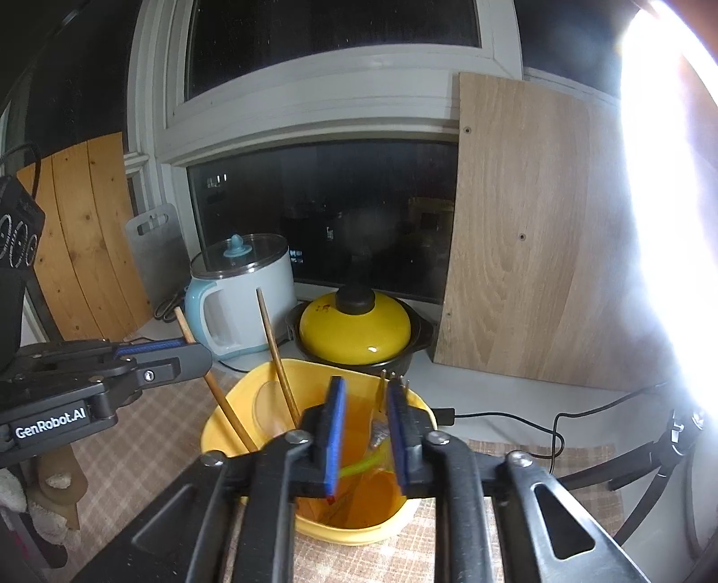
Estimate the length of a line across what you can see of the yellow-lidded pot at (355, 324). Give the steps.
Real size ≈ 14.3 cm
Edge pixels: (299, 325), (410, 325)
Apparent size = 410 - 299 = 111 px
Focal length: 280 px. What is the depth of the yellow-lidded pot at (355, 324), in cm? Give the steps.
Distance from the camera = focal length × real size / apparent size = 280 × 14.3 / 111 = 36.1 cm
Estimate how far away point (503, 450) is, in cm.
27.1
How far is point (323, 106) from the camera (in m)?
0.317
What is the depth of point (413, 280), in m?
0.499
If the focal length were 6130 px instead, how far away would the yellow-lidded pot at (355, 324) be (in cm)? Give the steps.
Distance from the camera = focal length × real size / apparent size = 6130 × 14.3 / 111 = 789.7 cm
